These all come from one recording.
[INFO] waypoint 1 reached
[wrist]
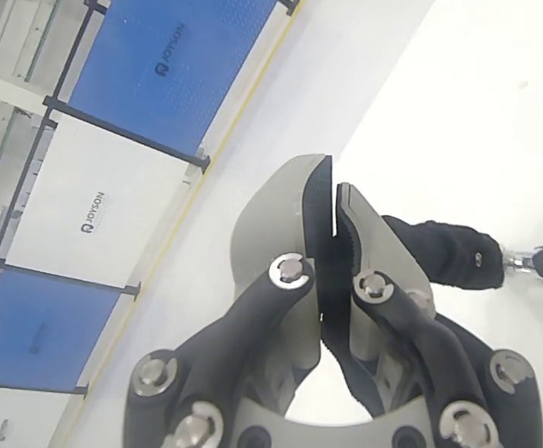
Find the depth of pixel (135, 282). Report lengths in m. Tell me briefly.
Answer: Roughly 3.78 metres.
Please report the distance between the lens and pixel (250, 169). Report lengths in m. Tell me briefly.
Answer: Its depth is about 2.43 metres.
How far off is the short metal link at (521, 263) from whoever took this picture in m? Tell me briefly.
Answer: Estimated at 0.22 metres.
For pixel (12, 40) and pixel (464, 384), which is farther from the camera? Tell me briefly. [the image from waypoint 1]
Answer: Probably pixel (12, 40).
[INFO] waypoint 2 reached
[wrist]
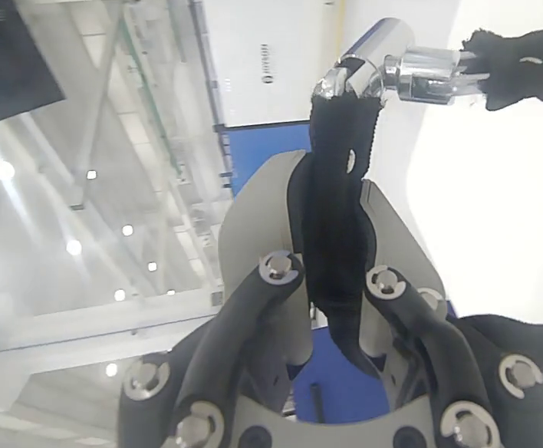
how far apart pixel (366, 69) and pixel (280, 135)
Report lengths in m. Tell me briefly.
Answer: The distance is about 3.95 metres.
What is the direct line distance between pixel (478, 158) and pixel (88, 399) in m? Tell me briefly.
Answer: My estimate is 6.04 metres.
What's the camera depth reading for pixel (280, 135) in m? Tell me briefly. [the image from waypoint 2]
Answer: It's roughly 3.94 metres from the lens.
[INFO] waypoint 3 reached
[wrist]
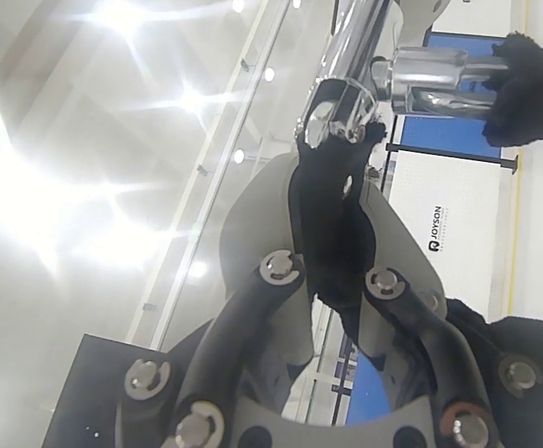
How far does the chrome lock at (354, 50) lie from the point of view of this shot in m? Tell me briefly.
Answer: It's about 0.10 metres away.
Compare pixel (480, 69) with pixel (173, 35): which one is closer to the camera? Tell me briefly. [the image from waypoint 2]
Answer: It's pixel (480, 69).
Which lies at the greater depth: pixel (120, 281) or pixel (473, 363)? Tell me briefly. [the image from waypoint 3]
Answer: Pixel (120, 281).
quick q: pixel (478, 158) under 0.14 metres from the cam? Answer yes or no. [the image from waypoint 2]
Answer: No.
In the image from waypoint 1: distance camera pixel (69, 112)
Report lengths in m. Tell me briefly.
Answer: Roughly 2.76 metres from the viewpoint.
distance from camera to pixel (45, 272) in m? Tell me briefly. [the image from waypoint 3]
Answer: It's about 3.90 metres away.
